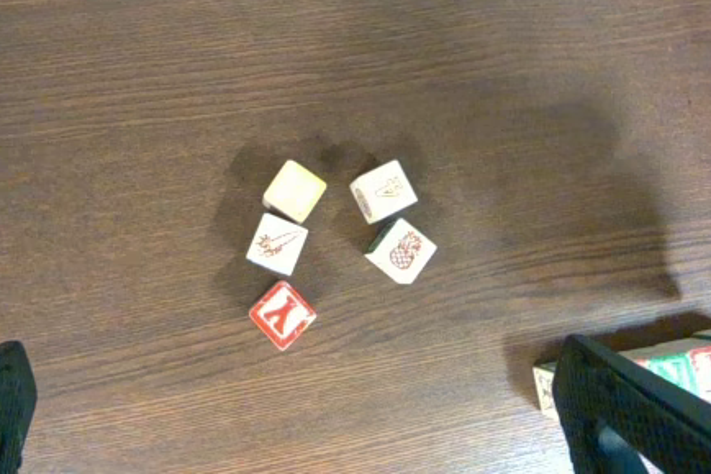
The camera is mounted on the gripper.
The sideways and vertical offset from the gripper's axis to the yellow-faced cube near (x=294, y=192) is 0.1 inches left and 3.3 inches down.
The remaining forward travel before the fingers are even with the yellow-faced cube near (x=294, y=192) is 9.0 inches.
